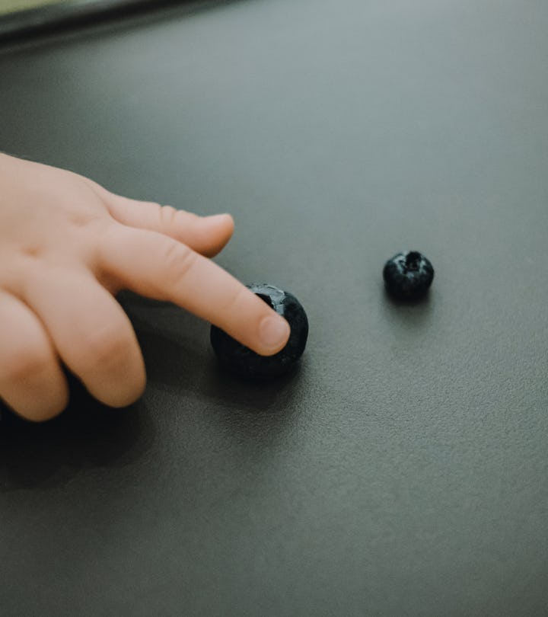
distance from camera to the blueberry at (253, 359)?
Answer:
172 millimetres
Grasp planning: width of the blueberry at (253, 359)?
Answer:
18 millimetres
